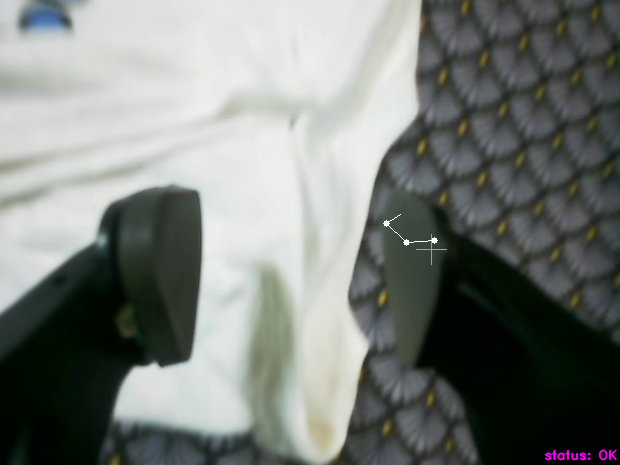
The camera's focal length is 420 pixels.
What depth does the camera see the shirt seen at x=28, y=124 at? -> I'd say 154 millimetres.
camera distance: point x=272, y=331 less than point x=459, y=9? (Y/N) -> Y
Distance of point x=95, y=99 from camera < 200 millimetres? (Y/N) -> Y
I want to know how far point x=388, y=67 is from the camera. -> It's about 204 millimetres away.
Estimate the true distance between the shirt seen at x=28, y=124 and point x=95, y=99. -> approx 26 millimetres
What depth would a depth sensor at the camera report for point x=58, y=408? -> It's roughly 68 millimetres from the lens.
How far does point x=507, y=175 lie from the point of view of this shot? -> Depth: 229 millimetres.
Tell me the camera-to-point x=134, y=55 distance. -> Roughly 168 millimetres from the viewpoint.
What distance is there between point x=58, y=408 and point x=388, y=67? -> It comes to 191 millimetres.
